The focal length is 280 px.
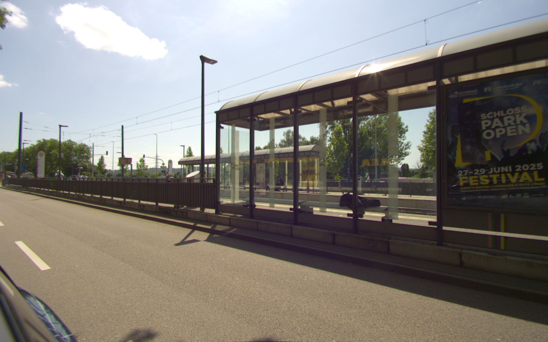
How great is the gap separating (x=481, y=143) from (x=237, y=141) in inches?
215

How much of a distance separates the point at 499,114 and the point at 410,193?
44.6 ft

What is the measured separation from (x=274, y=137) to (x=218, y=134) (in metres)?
2.09

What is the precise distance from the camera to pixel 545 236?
3.55 meters

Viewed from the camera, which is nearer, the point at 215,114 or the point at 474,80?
the point at 474,80

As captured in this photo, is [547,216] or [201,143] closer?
[547,216]

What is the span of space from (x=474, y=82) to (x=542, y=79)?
71cm

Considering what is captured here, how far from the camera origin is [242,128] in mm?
8593

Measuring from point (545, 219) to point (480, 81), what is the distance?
193 centimetres

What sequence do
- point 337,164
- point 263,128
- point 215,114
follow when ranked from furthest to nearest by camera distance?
point 337,164
point 263,128
point 215,114

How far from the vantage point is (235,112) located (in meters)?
7.52

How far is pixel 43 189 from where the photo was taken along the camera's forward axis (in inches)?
885

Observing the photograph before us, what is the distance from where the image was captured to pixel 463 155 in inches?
164

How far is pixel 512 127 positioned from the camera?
3798mm

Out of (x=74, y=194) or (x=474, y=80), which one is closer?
(x=474, y=80)

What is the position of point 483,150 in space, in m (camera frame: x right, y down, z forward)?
(3.00, -0.27, 4.00)

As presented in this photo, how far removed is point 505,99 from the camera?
3846 mm

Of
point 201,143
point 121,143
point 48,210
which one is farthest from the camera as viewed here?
point 121,143

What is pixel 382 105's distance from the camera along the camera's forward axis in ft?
22.4

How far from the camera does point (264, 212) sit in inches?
332

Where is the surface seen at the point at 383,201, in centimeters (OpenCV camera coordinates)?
(567, 151, 1415)

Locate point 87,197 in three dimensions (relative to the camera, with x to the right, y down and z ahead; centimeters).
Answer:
(-1006, 145, 1571)

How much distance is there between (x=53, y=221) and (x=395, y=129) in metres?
10.8
